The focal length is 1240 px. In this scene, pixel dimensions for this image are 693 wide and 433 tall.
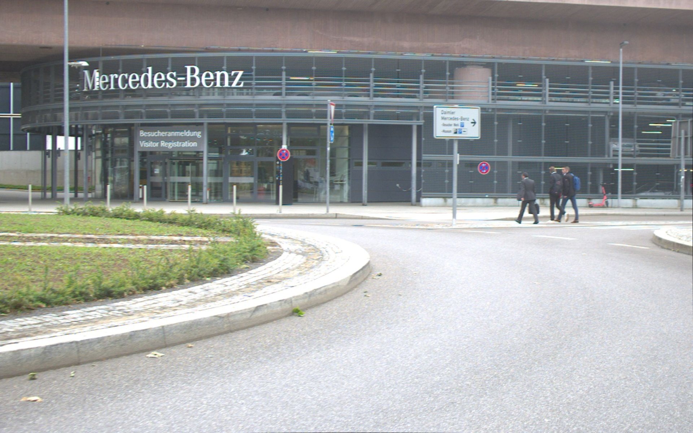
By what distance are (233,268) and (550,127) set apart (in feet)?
158

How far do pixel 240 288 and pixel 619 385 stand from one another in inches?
221

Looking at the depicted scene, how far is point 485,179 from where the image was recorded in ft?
211

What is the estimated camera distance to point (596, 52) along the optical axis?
67.2 meters

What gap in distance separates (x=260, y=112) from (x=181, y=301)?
166 feet

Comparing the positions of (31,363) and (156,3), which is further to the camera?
(156,3)

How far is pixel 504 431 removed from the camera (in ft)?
24.3

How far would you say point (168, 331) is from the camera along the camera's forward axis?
9.92 metres

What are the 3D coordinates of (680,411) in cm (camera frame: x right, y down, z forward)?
(220, 130, 811)

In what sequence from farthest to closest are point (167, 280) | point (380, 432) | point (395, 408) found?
1. point (167, 280)
2. point (395, 408)
3. point (380, 432)

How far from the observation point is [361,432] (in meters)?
7.27

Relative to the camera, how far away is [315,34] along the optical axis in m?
63.8

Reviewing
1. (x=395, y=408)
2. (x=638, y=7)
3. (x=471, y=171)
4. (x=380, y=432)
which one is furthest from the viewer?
(x=638, y=7)

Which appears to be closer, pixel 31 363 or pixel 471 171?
pixel 31 363

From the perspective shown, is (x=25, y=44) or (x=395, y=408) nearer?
(x=395, y=408)

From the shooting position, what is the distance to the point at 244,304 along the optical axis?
11954 millimetres

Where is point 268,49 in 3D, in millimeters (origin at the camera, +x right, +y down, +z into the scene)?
(-3866, -8249, 63338)

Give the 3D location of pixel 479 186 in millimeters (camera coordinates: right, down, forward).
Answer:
(6557, -1224, 60165)

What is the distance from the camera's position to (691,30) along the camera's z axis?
6843 cm

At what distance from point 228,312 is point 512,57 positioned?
56.6 meters

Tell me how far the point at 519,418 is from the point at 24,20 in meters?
56.7

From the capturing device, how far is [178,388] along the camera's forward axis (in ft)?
28.0

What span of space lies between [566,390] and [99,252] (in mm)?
9167
